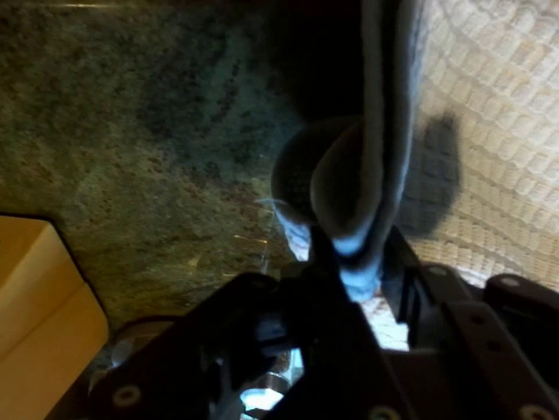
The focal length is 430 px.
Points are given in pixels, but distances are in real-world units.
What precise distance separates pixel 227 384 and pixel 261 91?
0.648 feet

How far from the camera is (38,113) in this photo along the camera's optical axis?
0.977 ft

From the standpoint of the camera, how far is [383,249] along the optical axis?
0.506 ft

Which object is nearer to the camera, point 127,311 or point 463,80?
point 463,80

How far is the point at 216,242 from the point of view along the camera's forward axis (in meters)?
0.368

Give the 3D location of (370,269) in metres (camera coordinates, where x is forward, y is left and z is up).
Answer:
(0.152, -0.032, -0.021)

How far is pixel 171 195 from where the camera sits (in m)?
0.336

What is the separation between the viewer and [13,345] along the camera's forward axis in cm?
33.3

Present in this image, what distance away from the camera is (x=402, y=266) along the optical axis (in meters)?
0.137

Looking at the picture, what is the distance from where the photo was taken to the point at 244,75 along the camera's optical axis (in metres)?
0.259

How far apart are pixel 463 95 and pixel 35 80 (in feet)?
0.860

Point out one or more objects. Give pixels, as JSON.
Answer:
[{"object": "kitchen towel", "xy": [526, 140]}]

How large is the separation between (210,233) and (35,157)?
147 mm

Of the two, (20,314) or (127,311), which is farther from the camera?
(127,311)

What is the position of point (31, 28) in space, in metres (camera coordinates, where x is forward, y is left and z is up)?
(0.256, 0.150, 0.109)

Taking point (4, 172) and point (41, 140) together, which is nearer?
point (41, 140)

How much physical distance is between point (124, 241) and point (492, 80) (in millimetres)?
314

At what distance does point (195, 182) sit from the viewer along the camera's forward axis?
32.3 centimetres
